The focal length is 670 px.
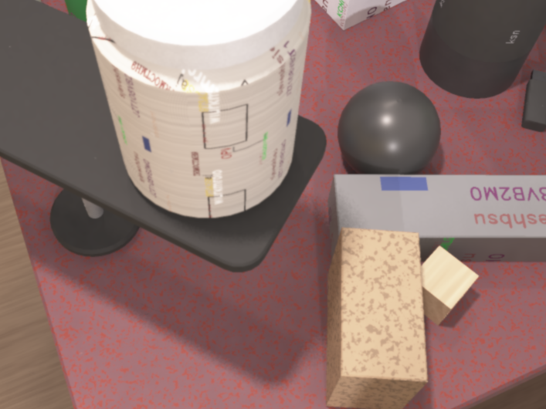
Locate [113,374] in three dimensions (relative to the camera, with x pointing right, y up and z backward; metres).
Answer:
(-0.093, -0.099, -0.391)

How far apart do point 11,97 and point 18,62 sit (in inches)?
0.86

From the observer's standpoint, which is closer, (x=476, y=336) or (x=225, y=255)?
(x=225, y=255)

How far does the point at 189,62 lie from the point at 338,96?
1.009 ft

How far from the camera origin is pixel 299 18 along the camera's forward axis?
0.732ft

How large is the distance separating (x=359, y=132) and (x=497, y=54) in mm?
123

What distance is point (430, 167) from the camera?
47.2 cm

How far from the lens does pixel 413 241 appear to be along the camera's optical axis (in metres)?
0.369

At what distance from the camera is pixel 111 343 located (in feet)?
1.311

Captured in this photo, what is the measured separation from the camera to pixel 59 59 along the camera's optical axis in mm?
329

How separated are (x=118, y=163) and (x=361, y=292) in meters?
0.142

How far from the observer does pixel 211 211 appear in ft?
0.913

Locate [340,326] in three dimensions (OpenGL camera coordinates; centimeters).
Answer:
(3.5, -6.3, -34.8)

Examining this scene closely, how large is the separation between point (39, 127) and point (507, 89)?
13.84 inches

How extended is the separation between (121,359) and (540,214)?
0.268m

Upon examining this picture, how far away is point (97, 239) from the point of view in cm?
42.4

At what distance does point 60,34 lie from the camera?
13.25 inches

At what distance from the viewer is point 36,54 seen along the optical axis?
1.081ft

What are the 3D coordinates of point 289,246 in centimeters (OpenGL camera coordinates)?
(1.1, -2.7, -43.7)
